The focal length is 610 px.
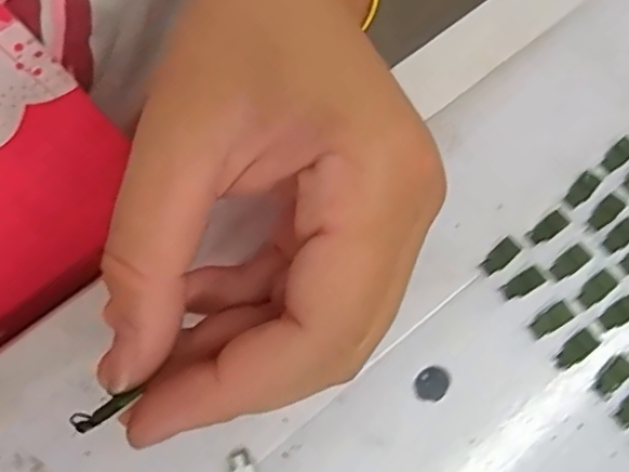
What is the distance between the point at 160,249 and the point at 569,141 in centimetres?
14.9

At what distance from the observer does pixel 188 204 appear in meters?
0.138

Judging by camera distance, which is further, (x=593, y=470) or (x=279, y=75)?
(x=593, y=470)

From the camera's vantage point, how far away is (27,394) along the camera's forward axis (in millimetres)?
203

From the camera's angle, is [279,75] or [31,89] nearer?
[279,75]

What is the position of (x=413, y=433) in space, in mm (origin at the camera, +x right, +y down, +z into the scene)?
(31, 61, 189)

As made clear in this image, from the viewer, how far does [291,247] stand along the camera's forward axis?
0.168m

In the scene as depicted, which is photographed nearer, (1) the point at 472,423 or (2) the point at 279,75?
(2) the point at 279,75

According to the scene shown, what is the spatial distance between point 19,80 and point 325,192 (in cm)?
10.5

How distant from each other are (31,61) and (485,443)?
0.569 ft

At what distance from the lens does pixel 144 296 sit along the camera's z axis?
0.138 m

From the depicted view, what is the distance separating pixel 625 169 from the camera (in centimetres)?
20.2

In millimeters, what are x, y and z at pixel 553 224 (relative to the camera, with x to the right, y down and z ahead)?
(81, -4, 198)

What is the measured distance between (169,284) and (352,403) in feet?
0.270

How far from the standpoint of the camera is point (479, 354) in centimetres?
19.2

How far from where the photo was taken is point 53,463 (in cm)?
19.9

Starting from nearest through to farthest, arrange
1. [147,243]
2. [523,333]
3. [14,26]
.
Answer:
1. [147,243]
2. [14,26]
3. [523,333]

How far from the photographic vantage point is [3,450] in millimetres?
200

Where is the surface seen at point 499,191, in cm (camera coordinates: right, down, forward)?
(6.5, -1.6, 20.7)

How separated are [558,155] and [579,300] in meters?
0.052

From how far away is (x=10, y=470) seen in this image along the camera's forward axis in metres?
0.198

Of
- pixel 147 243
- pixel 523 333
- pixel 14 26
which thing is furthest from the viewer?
pixel 523 333
